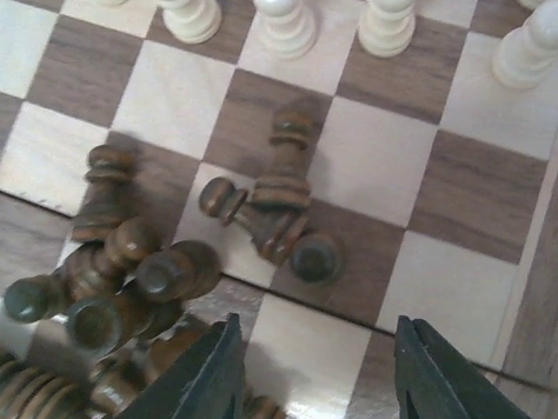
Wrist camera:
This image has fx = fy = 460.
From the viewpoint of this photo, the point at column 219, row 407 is eight centimetres away.
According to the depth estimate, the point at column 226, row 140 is thirteen centimetres from the camera.
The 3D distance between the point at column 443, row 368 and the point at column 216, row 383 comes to three centimetres.
